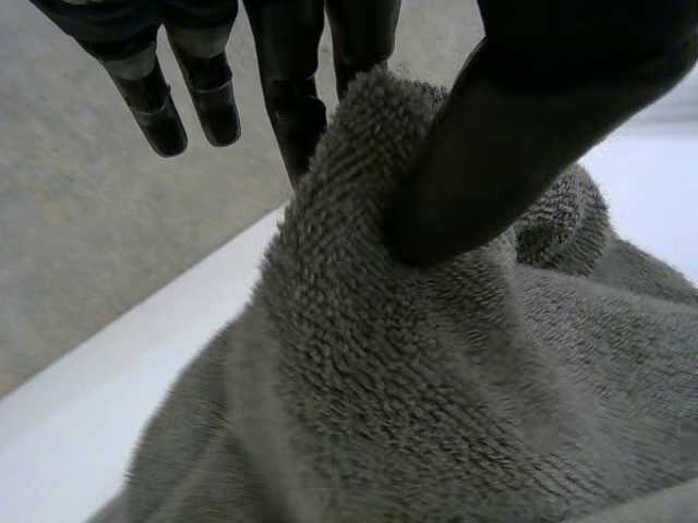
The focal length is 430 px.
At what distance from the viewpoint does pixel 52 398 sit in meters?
0.444

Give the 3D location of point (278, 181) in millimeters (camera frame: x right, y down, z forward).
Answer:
(-103, -121, 618)

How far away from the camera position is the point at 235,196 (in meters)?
0.590

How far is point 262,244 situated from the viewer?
0.539 meters

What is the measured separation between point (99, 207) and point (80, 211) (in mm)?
21

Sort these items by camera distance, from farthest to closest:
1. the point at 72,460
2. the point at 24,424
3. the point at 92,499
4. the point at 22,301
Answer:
1. the point at 22,301
2. the point at 24,424
3. the point at 72,460
4. the point at 92,499

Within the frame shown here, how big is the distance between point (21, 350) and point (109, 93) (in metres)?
0.322

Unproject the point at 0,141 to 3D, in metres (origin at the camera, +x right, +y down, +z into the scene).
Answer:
(-0.372, -0.132, 0.452)

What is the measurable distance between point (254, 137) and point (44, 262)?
29.8 cm

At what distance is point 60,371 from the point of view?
1.620ft

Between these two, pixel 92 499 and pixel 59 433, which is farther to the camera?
pixel 59 433

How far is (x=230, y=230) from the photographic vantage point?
1.958ft

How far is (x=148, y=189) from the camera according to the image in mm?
534

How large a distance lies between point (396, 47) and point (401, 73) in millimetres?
39

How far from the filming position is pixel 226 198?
585 millimetres

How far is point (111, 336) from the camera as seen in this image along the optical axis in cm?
51.1

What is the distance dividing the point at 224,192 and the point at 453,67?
0.444m

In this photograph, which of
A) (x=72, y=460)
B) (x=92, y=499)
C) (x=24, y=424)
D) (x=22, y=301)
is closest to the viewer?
(x=92, y=499)

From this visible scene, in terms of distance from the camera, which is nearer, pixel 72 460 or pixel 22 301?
pixel 72 460

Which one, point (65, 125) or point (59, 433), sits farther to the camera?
point (65, 125)

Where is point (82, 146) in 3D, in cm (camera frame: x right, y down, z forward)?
(-30.8, -13.7, 48.9)

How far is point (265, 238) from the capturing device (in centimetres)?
55.1

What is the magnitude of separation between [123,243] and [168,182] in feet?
0.311
